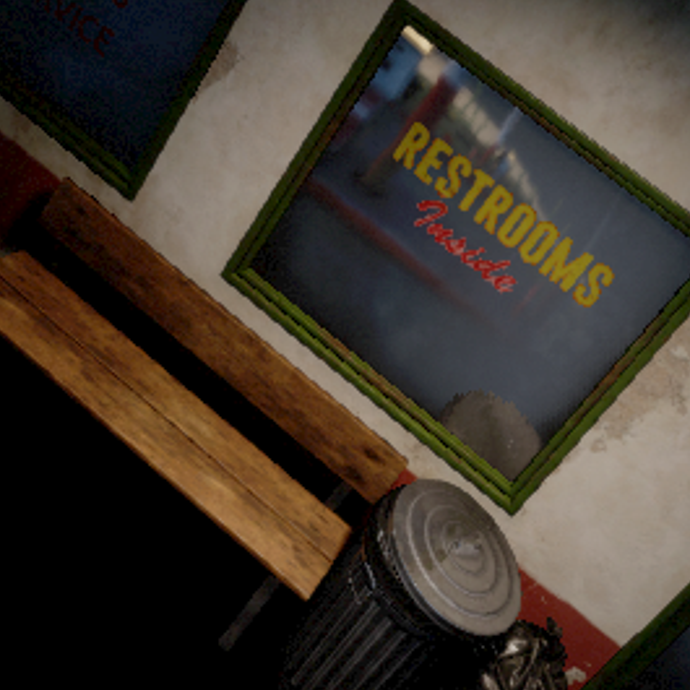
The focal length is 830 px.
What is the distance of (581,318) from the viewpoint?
3.51m

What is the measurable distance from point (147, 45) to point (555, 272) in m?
2.16

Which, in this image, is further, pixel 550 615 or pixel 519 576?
pixel 550 615

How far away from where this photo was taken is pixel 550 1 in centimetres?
300

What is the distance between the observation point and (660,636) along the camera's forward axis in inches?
156

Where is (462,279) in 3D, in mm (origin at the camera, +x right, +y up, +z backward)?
(525, 293, -3668)

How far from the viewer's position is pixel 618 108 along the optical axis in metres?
3.05

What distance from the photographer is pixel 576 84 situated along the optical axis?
3.08 m

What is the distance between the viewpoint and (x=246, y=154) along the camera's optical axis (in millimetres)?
3812

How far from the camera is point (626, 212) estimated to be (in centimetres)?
325

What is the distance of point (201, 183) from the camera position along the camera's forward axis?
3964 mm

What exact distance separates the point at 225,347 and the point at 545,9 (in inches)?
82.4

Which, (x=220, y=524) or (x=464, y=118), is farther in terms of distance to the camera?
(x=220, y=524)

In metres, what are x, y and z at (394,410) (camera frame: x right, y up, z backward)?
(0.25, -0.27, -3.96)

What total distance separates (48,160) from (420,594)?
106 inches

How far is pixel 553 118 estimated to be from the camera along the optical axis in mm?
3149

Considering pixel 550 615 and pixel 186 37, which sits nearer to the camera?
pixel 186 37

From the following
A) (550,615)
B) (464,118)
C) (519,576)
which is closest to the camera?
(464,118)

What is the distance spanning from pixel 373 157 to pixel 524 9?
95 centimetres

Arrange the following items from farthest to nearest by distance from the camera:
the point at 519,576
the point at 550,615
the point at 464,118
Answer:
the point at 550,615 → the point at 519,576 → the point at 464,118

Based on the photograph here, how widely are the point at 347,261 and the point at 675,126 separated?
1592 mm

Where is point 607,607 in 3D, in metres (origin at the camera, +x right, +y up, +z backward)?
(1.19, -1.14, -3.92)

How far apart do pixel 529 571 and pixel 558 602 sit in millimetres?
187
